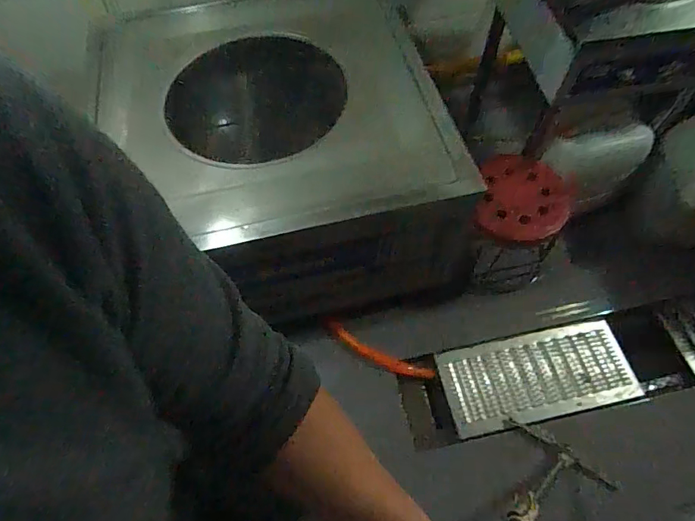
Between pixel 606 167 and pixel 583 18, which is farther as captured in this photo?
pixel 606 167

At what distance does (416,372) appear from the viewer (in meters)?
1.37

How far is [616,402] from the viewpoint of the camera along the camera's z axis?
1281 mm

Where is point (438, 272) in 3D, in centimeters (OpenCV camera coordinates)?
(30.4, 3.8, 139.3)

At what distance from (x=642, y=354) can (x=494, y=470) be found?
65.7 centimetres

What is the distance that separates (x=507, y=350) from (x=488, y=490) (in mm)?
423

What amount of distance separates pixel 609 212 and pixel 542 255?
10.92 inches

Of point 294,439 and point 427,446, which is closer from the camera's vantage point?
point 294,439

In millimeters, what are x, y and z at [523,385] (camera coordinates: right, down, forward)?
(556, 393, 1319)

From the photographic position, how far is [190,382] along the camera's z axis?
1.030ft

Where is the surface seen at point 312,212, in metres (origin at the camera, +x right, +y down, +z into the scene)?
(-0.077, -0.105, 0.918)

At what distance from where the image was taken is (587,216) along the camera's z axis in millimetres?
1467

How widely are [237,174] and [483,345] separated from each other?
94.1 cm

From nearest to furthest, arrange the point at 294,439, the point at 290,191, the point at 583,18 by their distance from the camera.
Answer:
the point at 294,439, the point at 290,191, the point at 583,18

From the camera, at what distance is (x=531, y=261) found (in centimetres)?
142.1

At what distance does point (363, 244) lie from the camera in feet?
3.37

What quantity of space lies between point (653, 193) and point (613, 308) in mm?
395

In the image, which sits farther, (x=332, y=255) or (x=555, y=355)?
(x=555, y=355)

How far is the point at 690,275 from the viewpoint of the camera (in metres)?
1.36

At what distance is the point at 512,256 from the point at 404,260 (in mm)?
377

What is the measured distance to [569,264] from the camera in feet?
4.71

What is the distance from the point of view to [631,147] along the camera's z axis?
4.220ft

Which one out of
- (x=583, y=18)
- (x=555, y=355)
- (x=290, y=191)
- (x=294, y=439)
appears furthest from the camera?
(x=555, y=355)
